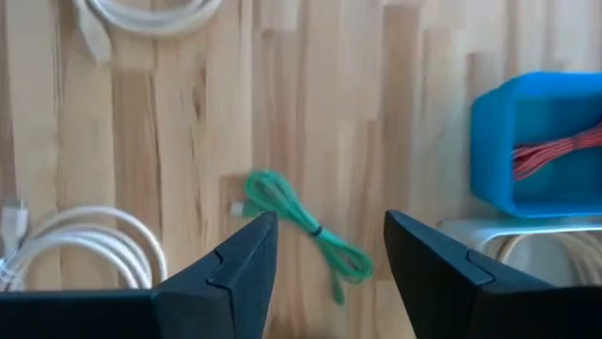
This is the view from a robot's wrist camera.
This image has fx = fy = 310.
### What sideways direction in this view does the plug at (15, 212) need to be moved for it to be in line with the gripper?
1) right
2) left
1

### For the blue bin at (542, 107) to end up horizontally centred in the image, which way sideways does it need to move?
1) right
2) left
2

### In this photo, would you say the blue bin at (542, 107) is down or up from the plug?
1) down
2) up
2

